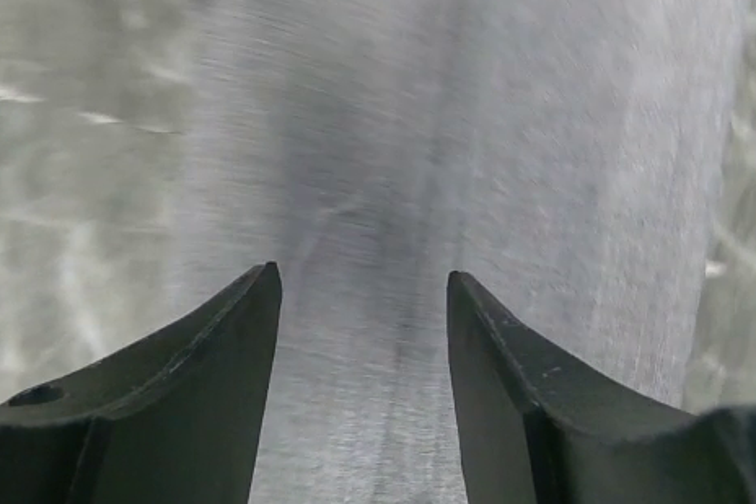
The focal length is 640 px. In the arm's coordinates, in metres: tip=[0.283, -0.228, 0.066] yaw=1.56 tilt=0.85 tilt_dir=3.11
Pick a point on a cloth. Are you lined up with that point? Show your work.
Cloth: at (471, 44)
Spot straight below the gripper: (365, 263)
Gap right in the image ≈ 0.032 m
Gap up in the image ≈ 0.068 m
Image right, in the arm's axes = (cos(yaw), sin(yaw)) = (cos(1.56), sin(1.56)) = (0.011, 1.000)
Image up, in the arm's axes = (-sin(yaw), cos(yaw)) = (-1.000, 0.011)
Move = gap right * image right + gap up * image up = 0.032 * (0.011, 1.000) + 0.068 * (-1.000, 0.011) = (-0.068, 0.033) m
Target = tip + move = (0.283, -0.228) + (-0.068, 0.033) = (0.215, -0.195) m
Distance to move = sqrt((-0.068)^2 + 0.033^2) = 0.076 m
Lined up (within 0.02 m)? 0.076 >= 0.02, so no
